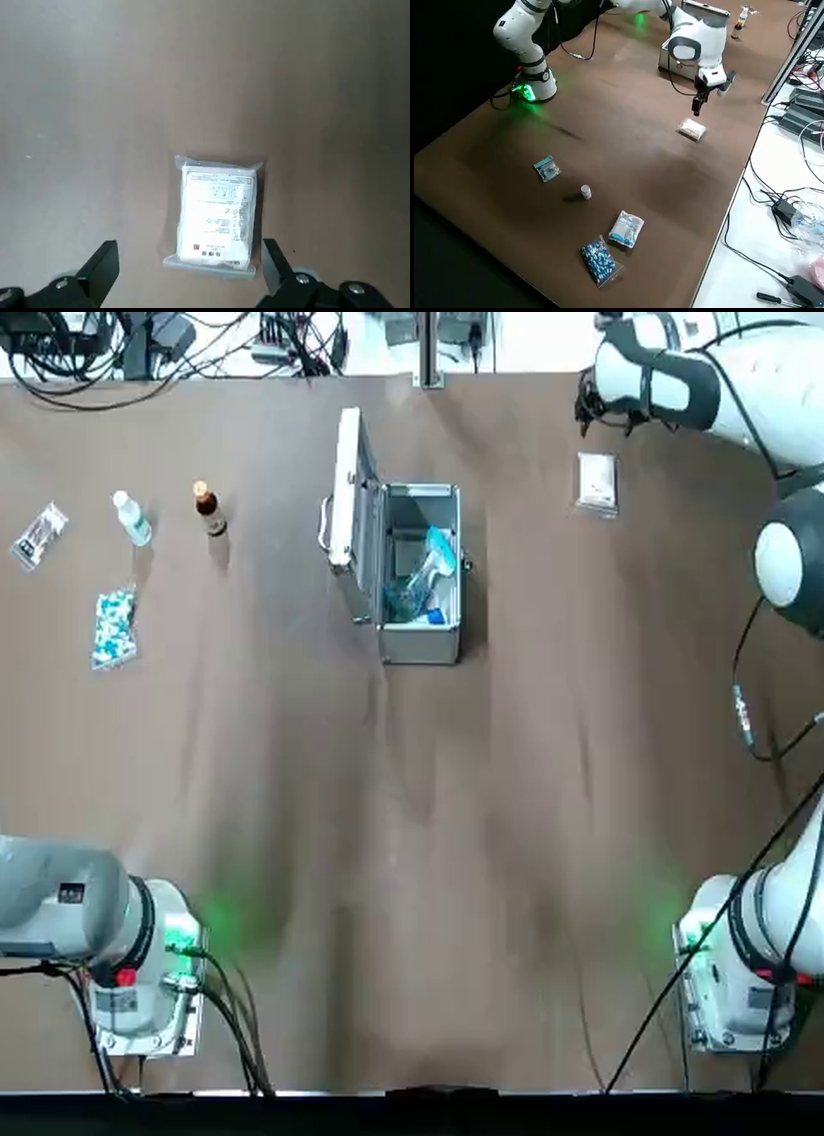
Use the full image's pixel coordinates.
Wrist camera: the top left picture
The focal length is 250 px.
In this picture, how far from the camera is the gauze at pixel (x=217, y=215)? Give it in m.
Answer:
0.26 m
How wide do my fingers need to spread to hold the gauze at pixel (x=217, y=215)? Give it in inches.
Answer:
3 in
